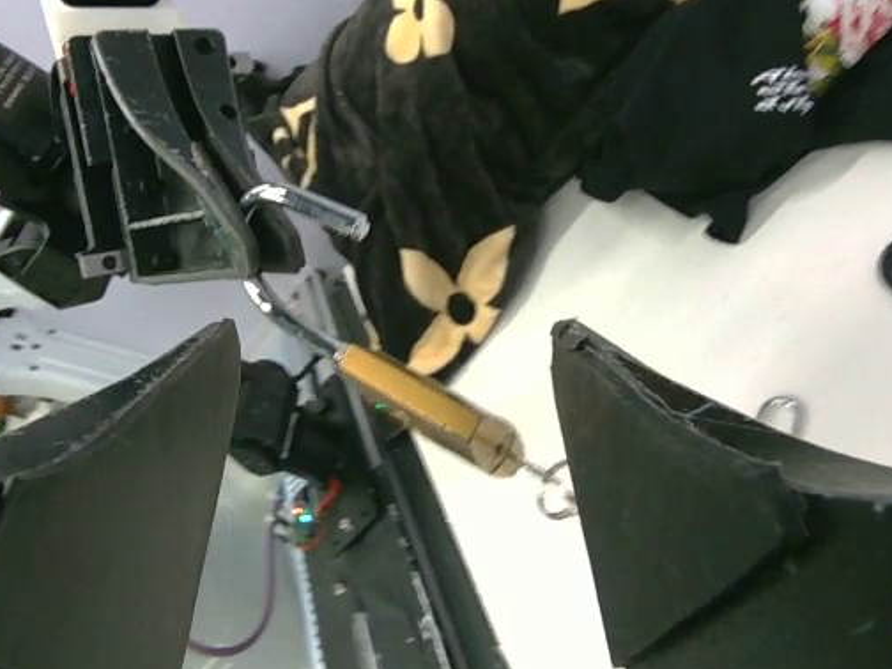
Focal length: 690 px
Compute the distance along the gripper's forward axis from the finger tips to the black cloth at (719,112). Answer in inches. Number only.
10.7
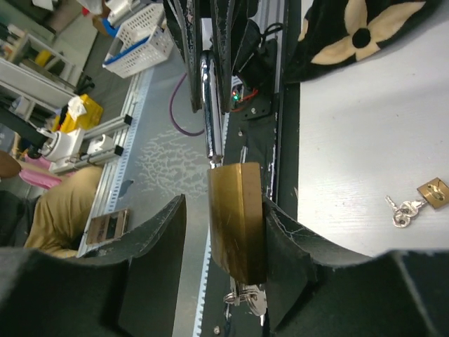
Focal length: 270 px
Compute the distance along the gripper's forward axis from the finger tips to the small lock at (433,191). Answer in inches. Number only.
4.0
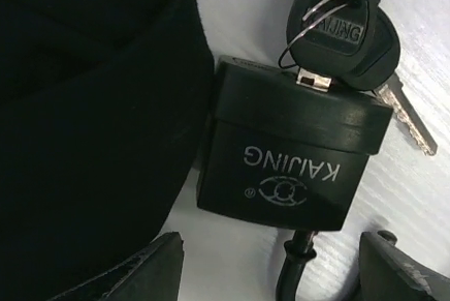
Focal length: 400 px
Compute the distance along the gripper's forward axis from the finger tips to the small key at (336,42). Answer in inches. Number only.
1.1
